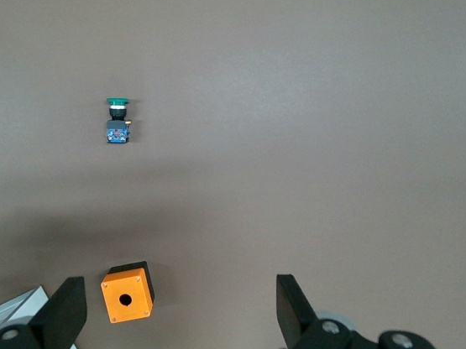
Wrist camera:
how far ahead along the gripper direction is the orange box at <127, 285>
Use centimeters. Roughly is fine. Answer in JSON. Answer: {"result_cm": 38}
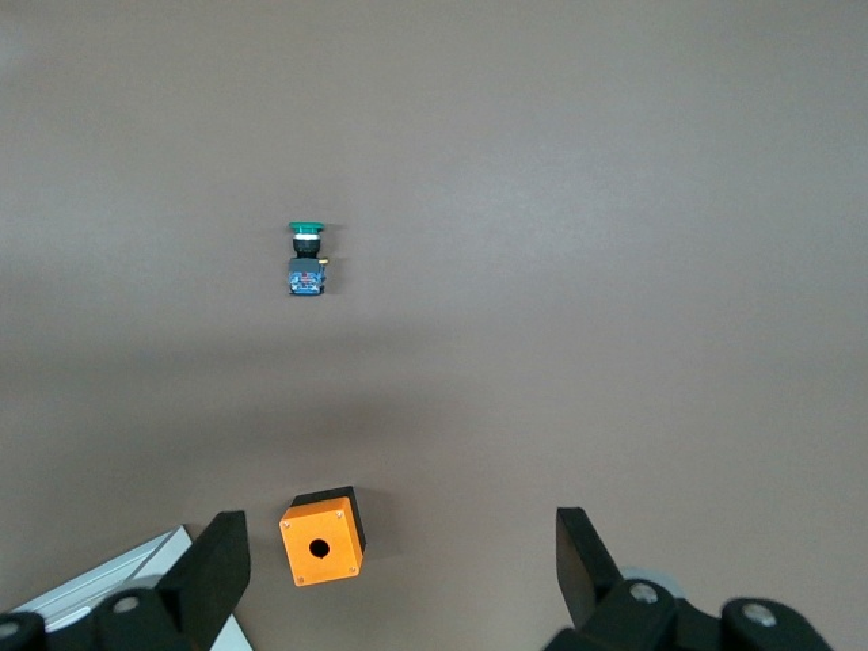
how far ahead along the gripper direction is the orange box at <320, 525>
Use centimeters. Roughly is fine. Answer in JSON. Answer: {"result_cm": 38}
